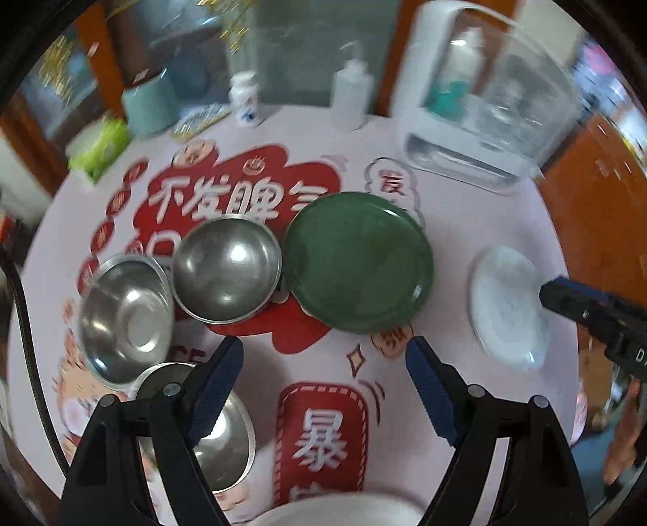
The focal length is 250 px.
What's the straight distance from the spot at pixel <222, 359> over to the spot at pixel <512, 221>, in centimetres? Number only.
48.4
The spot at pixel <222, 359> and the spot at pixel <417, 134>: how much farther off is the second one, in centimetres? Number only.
20.1
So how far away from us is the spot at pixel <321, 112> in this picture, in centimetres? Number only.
40.8
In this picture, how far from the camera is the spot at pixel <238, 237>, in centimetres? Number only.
24.0
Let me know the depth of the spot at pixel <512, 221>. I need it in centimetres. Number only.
34.8
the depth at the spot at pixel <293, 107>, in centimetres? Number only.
41.2
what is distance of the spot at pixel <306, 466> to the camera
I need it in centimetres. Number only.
20.3
